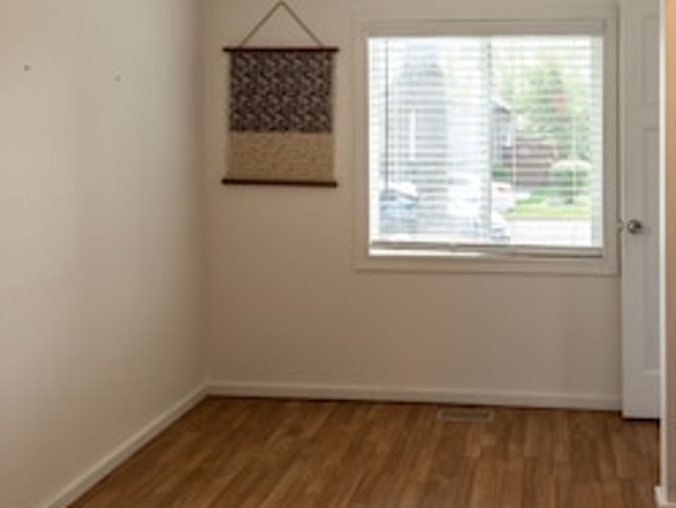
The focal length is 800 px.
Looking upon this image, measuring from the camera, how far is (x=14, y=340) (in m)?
3.07

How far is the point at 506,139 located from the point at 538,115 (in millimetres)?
219

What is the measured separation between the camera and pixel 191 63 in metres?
4.38

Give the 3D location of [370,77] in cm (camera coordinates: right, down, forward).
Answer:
(19, -98, 433)

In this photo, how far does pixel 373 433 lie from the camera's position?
13.3 ft

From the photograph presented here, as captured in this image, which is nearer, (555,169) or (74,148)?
(74,148)

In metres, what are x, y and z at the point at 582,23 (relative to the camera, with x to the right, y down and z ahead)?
(1.30, -1.22, 4.01)

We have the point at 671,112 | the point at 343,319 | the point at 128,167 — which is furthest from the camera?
the point at 343,319

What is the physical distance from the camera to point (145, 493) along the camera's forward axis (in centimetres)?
351

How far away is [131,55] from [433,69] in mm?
1568

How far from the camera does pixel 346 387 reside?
4588mm

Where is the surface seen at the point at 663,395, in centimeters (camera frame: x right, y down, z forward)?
(126, 53, 308)

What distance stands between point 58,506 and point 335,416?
144cm

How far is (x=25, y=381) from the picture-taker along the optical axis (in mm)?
3148

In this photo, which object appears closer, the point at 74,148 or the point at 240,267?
the point at 74,148

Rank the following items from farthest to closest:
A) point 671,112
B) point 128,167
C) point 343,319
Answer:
1. point 343,319
2. point 128,167
3. point 671,112

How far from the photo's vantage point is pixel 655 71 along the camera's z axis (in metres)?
3.83

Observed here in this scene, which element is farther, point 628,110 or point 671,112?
point 628,110

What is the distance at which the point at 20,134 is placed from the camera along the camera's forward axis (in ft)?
9.91

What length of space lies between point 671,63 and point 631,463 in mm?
1790

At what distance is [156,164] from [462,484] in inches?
81.7

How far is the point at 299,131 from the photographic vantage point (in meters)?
4.43

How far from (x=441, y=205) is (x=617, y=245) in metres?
0.96
